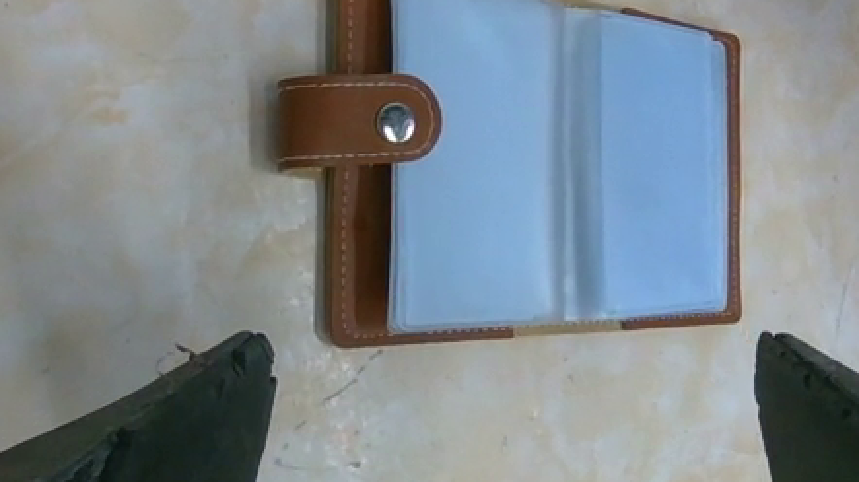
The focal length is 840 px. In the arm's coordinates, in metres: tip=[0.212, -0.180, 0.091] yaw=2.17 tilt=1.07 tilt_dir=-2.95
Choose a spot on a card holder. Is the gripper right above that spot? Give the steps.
Card holder: at (341, 140)
Going straight down, the gripper lands at: (334, 340)
Error right in the picture ≈ -0.007 m
Error up in the picture ≈ 0.047 m
Picture right, in the arm's axes = (cos(yaw), sin(yaw)) = (cos(2.17), sin(2.17)) = (-0.564, 0.826)
Picture up, in the arm's axes = (-sin(yaw), cos(yaw)) = (-0.826, -0.564)
Move = error right * picture right + error up * picture up = -0.007 * (-0.564, 0.826) + 0.047 * (-0.826, -0.564) = (-0.035, -0.032) m
Goal = tip + move = (0.212, -0.180) + (-0.035, -0.032) = (0.177, -0.212) m
Length of the move = sqrt((-0.035)^2 + (-0.032)^2) = 0.047 m
Lined up (within 0.02 m)? 0.047 >= 0.02, so no
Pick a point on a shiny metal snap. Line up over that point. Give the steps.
Shiny metal snap: at (397, 121)
Going straight down, the gripper lands at: (334, 340)
Error right in the picture ≈ 0.007 m
Error up in the picture ≈ 0.053 m
Picture right, in the arm's axes = (cos(yaw), sin(yaw)) = (cos(2.17), sin(2.17)) = (-0.564, 0.826)
Picture up, in the arm's axes = (-sin(yaw), cos(yaw)) = (-0.826, -0.564)
Move = error right * picture right + error up * picture up = 0.007 * (-0.564, 0.826) + 0.053 * (-0.826, -0.564) = (-0.048, -0.024) m
Goal = tip + move = (0.212, -0.180) + (-0.048, -0.024) = (0.164, -0.204) m
Length of the move = sqrt((-0.048)^2 + (-0.024)^2) = 0.054 m
Lined up before the move (within 0.02 m)? 0.054 >= 0.02, so no
